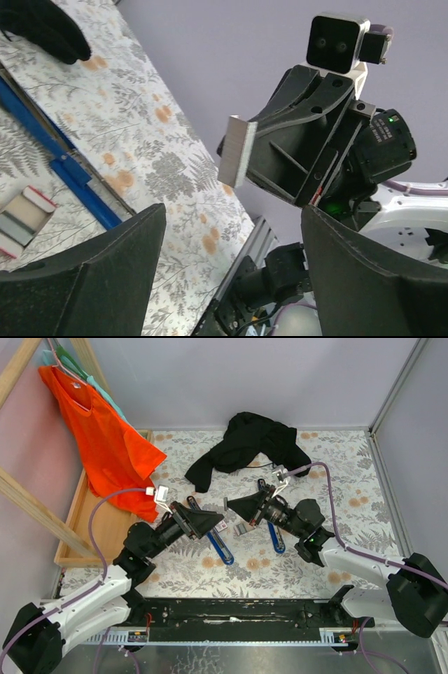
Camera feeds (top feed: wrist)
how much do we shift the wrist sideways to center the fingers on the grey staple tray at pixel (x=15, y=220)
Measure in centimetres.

Left 21.9 centimetres

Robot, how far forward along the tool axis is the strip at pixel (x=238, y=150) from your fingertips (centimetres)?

2.5 centimetres

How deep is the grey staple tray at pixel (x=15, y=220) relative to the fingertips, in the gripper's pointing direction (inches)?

2.8 inches

